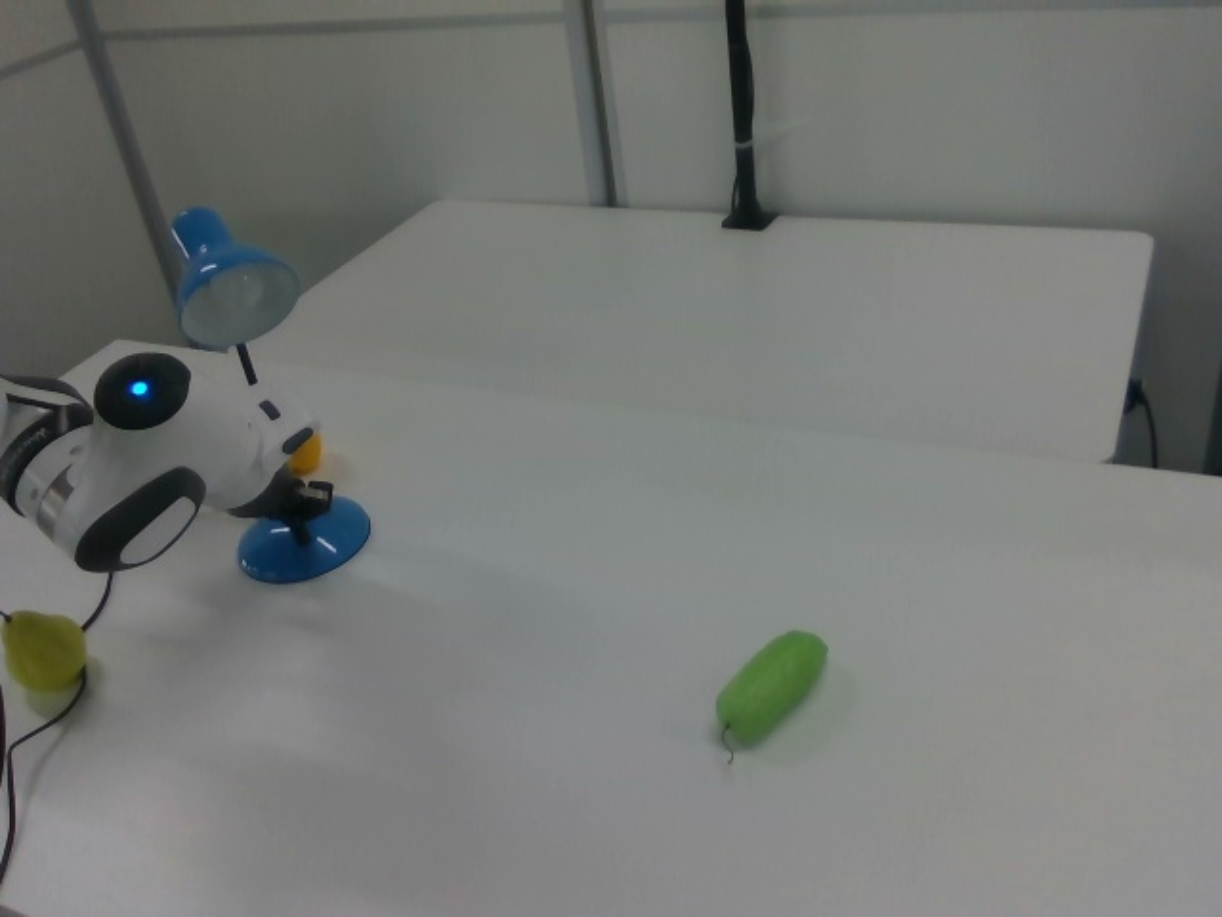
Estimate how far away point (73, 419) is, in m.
0.933
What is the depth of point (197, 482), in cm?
94.2
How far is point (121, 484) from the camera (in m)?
0.891
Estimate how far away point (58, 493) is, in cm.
89.8
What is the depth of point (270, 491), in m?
1.060
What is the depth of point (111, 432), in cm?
87.8
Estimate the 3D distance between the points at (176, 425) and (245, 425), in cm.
10.4
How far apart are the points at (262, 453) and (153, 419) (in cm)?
14.3
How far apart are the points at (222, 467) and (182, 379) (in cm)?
9.9
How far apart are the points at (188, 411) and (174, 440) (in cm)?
2.5
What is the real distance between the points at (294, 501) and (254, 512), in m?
0.050
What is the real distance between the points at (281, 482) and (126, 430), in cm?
21.4
